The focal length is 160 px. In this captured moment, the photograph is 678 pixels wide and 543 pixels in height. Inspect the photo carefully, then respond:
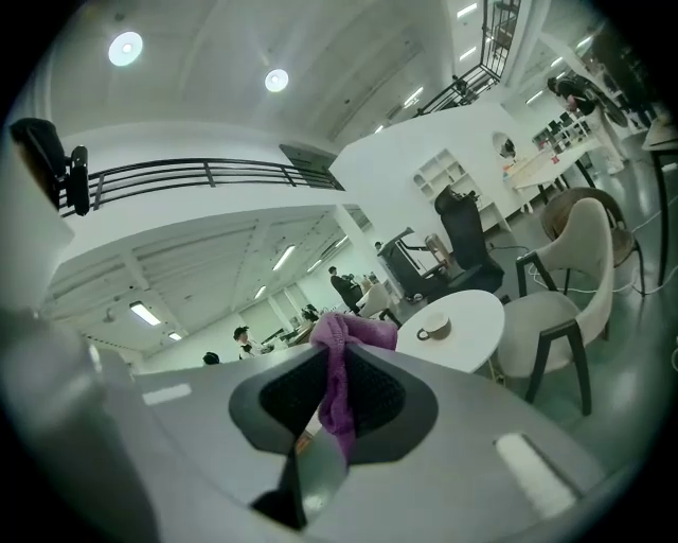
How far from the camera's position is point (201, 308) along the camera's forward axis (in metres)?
3.479

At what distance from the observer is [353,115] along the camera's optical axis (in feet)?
14.782

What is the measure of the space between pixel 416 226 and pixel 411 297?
5.456ft

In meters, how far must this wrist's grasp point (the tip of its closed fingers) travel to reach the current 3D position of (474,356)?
0.525

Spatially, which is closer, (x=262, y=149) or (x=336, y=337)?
(x=336, y=337)

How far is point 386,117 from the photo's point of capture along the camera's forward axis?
14.867ft

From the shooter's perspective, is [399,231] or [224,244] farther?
[399,231]

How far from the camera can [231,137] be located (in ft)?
8.526

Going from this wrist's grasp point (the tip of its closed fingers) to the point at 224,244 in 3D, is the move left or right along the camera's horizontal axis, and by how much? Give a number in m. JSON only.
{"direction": "left", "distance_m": 1.893}

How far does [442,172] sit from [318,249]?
4.410 m

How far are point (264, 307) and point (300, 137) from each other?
19.865ft

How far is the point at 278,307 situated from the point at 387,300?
5.650m

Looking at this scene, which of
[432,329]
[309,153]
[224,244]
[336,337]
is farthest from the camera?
[309,153]

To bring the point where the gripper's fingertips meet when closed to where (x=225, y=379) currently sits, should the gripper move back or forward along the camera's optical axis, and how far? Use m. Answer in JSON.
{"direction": "back", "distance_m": 0.051}

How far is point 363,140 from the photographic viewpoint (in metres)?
3.338

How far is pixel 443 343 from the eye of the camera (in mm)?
498

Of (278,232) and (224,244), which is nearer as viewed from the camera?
(224,244)

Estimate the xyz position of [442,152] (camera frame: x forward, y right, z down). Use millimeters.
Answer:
(2568, 2117, -2252)

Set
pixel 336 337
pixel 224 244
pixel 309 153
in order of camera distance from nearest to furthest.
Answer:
pixel 336 337, pixel 224 244, pixel 309 153

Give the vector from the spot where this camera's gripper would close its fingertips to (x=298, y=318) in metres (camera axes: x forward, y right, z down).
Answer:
(6.166, -1.632, 2.231)

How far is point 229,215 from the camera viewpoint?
1632 mm

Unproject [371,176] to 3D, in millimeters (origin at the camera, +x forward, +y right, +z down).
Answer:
(3535, 782, -2046)

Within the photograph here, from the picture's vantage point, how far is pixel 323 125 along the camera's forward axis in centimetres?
447.7

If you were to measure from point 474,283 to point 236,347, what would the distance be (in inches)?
258.60

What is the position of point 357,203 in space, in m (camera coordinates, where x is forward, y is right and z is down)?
(3.931, 0.484, -1.508)

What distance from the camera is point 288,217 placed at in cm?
311.9

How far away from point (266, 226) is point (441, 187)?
342.5 centimetres
